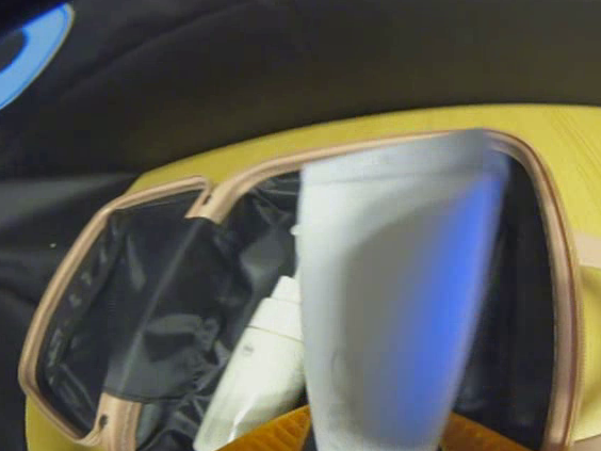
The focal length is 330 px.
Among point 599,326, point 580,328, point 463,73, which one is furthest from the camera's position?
point 463,73

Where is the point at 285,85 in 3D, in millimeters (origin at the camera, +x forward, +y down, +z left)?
(366, -204, 30)

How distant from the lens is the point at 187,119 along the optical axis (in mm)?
434

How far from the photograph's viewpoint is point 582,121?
23.7 centimetres

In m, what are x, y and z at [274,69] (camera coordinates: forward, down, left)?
(0.340, -0.220, 0.043)

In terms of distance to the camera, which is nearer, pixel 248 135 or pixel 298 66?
pixel 298 66

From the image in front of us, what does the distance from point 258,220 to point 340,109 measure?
0.230 m

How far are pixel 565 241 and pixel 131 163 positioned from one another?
62.9 centimetres

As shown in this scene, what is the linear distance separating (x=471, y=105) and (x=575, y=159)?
0.159m

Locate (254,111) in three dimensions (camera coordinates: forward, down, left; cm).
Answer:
(41.6, -18.4, 7.1)

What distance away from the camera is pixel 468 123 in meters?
0.298

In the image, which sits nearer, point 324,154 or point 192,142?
point 324,154

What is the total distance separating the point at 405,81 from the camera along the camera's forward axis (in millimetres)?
324

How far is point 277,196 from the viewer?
25.4 centimetres

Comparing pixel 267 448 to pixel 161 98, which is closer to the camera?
pixel 267 448

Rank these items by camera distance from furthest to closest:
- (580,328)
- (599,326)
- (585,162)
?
(585,162) > (599,326) > (580,328)

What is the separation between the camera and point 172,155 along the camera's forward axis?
0.516m

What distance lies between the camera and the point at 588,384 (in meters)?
0.096

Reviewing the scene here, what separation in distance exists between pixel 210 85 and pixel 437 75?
274mm

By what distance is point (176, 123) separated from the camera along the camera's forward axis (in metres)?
0.439

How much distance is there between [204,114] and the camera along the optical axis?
0.425 meters

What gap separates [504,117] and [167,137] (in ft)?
1.538
